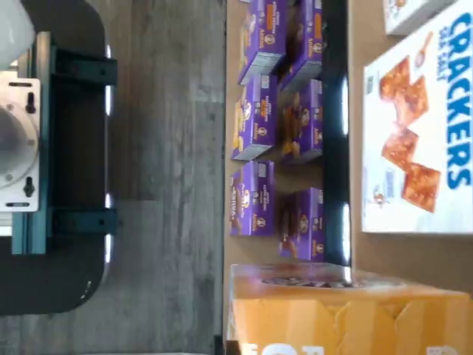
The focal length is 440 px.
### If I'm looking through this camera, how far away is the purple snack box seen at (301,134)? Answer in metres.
Approximately 0.912m.

